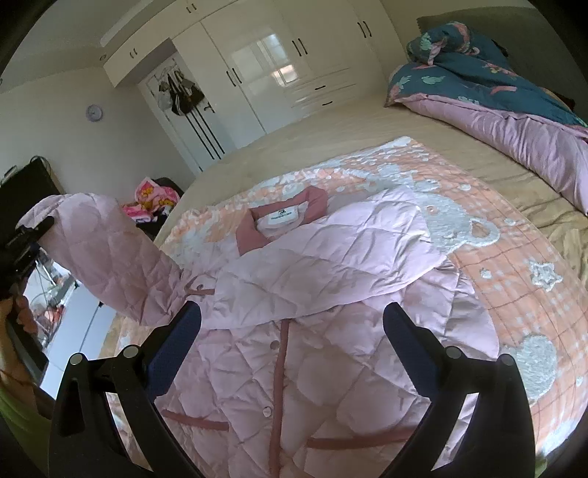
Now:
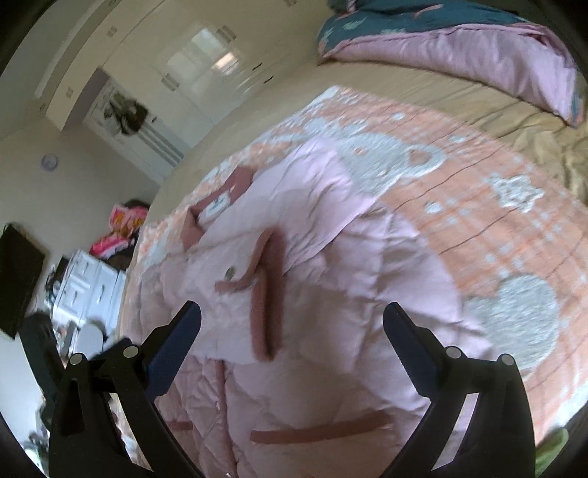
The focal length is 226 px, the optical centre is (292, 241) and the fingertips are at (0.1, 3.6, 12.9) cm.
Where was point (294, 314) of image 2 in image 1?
[371, 338]
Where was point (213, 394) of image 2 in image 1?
[265, 399]
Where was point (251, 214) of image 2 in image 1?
[335, 239]
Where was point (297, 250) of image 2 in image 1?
[382, 284]
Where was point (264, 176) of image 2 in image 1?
[351, 207]
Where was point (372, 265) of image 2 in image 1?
[445, 309]
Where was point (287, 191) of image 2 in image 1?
[376, 230]
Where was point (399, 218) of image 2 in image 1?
[464, 277]
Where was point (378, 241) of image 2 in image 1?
[450, 291]
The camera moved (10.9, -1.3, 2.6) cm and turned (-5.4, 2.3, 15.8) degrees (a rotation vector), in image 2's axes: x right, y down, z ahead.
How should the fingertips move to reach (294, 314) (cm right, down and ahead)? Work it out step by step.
Match in image 1: (371, 338)
Lens distortion: too large to triangulate
Estimated depth ~ 22.9 cm
Right of the camera ~ 0.2 cm
Down from the camera ~ 7.7 cm
Offset = (right, down, depth) - fingertips = (0.2, 7.7, 22.9) - (0.1, 3.6, 12.9) = (0.1, 4.1, 10.0) cm
Between the fingers? no
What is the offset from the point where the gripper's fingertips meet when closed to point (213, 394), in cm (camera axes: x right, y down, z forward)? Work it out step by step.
Match in image 1: (265, 399)
Lens distortion: too large to triangulate
Estimated depth ~ 22.2 cm
Right of the camera ~ -9.9 cm
Down from the camera ~ 19.1 cm
Offset = (right, down, depth) - fingertips = (-9.9, 19.1, 22.2) - (0.1, 3.6, 12.9) = (-10.0, 15.5, 9.3) cm
Between the fingers? no
